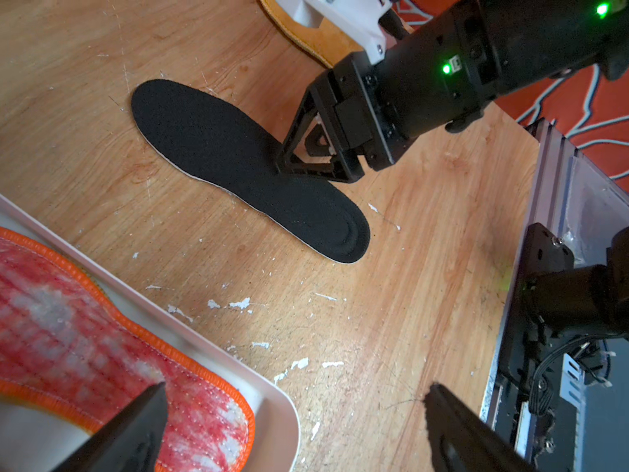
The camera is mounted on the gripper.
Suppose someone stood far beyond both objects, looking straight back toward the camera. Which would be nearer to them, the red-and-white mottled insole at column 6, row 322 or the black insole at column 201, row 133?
The black insole.
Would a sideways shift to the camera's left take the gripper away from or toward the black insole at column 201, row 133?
Toward.
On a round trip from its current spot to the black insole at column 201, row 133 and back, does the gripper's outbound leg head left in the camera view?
Yes.
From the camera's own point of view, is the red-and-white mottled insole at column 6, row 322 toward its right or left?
Left.
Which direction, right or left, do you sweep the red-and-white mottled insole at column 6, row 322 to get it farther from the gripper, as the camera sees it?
Left.
